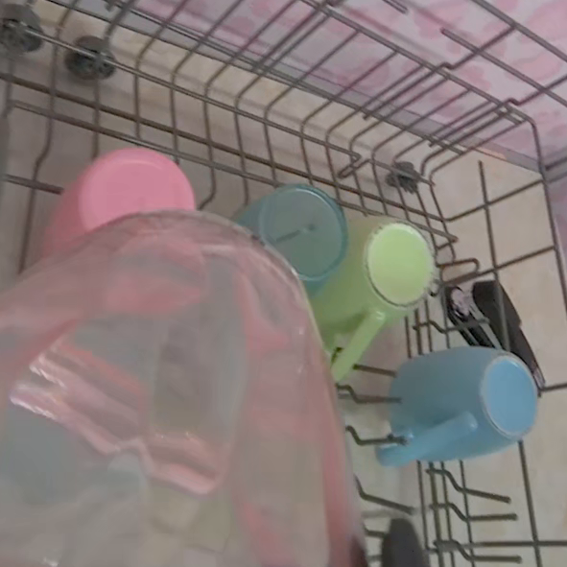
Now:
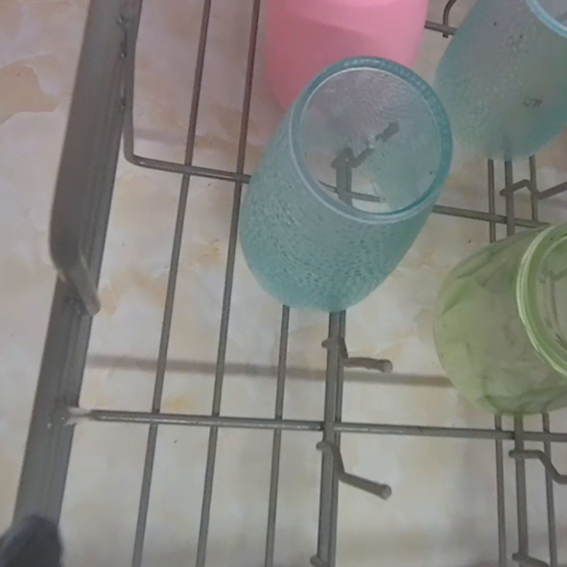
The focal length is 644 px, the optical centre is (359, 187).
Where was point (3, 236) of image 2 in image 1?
out of view
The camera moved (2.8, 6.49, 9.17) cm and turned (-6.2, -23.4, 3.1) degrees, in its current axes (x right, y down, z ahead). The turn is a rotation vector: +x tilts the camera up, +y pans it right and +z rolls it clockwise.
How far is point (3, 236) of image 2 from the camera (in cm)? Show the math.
Same point in image 1: out of view, so can't triangulate
Estimated depth ≈ 31.1 cm
